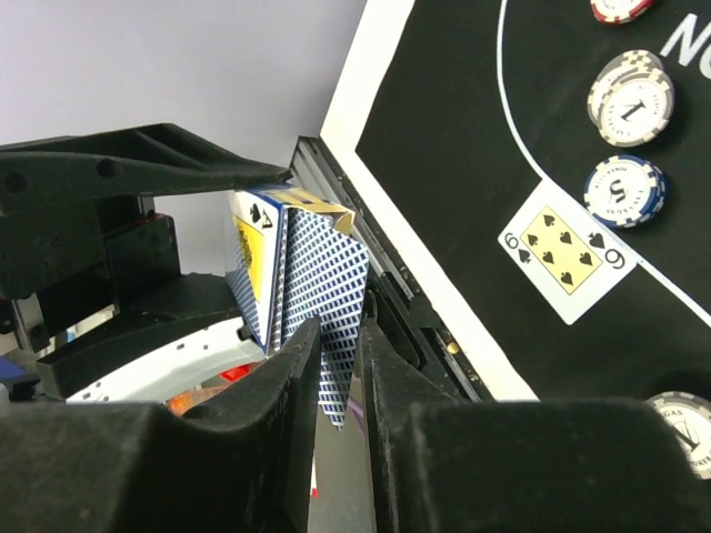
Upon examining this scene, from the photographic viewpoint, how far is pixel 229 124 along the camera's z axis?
1.939ft

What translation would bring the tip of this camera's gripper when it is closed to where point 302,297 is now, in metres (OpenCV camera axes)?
(-0.015, -0.009, 0.016)

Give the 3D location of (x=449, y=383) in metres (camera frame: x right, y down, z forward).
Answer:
(0.084, 0.106, 0.404)

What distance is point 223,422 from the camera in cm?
6.6

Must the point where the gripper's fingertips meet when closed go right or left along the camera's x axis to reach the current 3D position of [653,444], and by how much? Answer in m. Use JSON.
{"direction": "right", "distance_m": 0.028}

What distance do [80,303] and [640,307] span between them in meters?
0.312

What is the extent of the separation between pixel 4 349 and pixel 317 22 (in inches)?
19.59

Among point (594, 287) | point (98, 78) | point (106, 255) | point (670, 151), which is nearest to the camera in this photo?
point (106, 255)

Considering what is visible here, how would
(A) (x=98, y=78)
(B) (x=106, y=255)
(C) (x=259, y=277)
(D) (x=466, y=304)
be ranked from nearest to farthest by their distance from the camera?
(C) (x=259, y=277) < (B) (x=106, y=255) < (D) (x=466, y=304) < (A) (x=98, y=78)

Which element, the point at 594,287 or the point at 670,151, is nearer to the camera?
the point at 670,151

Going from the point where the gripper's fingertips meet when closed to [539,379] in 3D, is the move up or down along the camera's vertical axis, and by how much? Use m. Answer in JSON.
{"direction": "down", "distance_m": 0.062}

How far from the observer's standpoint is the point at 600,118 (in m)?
0.260

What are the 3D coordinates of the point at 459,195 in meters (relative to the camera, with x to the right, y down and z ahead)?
(0.089, -0.064, 0.384)

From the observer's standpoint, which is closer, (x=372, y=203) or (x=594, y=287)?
(x=594, y=287)

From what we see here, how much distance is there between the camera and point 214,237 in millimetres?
723

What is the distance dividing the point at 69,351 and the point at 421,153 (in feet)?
1.097

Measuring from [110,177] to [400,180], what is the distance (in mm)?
313

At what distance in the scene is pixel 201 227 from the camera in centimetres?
69.8

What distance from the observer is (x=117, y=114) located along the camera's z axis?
1.710ft

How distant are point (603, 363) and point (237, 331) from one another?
0.297m

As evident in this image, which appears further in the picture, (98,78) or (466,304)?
(98,78)

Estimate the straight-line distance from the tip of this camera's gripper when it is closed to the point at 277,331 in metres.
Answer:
0.042

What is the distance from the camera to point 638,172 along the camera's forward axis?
0.241 meters

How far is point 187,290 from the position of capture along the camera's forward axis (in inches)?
9.77

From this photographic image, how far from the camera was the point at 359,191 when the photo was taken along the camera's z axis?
521 mm

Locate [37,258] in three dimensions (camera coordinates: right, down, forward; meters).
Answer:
(-0.137, -0.005, 0.183)

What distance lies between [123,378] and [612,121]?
0.445 meters
